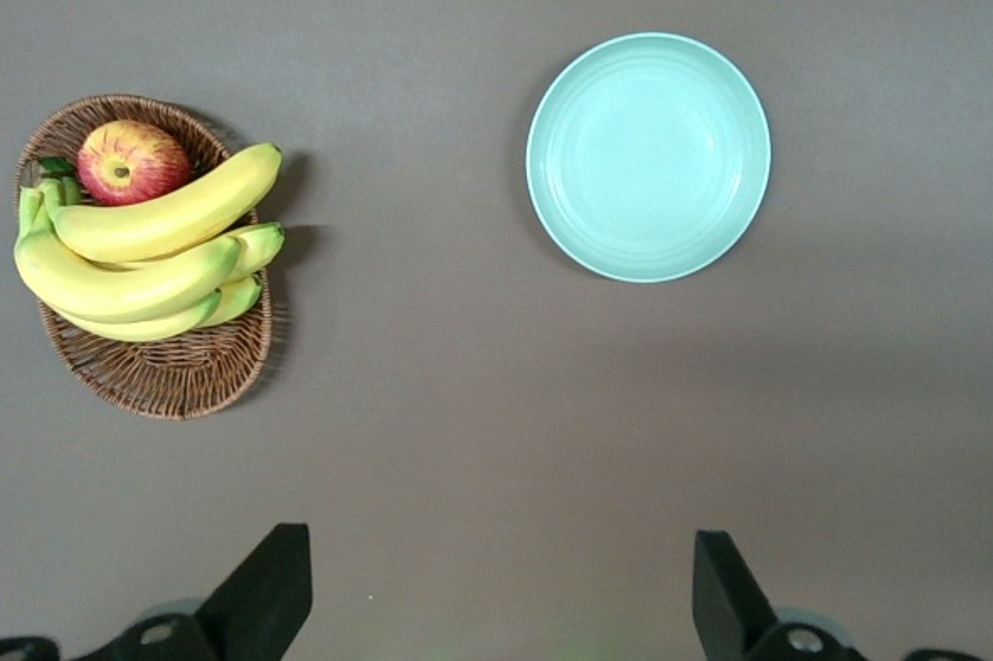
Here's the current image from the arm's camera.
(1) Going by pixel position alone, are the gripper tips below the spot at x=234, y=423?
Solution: Yes
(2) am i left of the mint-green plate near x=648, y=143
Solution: Yes
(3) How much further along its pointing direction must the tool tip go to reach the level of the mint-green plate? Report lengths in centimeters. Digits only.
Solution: 39.8
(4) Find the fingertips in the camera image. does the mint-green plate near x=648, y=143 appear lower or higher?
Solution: Higher
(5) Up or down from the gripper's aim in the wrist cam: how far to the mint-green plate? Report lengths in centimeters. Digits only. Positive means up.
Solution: 17.6
